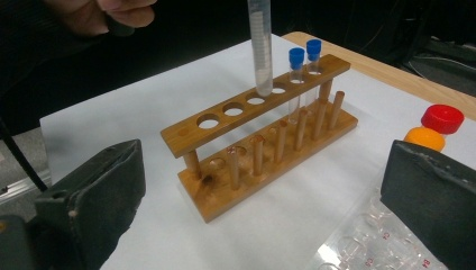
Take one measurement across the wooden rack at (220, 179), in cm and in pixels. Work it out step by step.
Physical size ≈ 21.1 cm
Edges: (179, 178), (343, 96)
Size in the image = √((343 − 179)² + (178 − 96)²) = 183 px
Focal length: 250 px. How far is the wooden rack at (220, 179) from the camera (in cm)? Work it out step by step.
Depth = focal length × physical size / size in the image = 250 × 21.1 / 183 = 28.8 cm
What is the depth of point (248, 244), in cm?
23.6
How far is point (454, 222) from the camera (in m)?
0.063
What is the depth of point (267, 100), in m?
0.257
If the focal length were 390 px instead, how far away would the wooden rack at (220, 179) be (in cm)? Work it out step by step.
Depth = focal length × physical size / size in the image = 390 × 21.1 / 183 = 45.0 cm
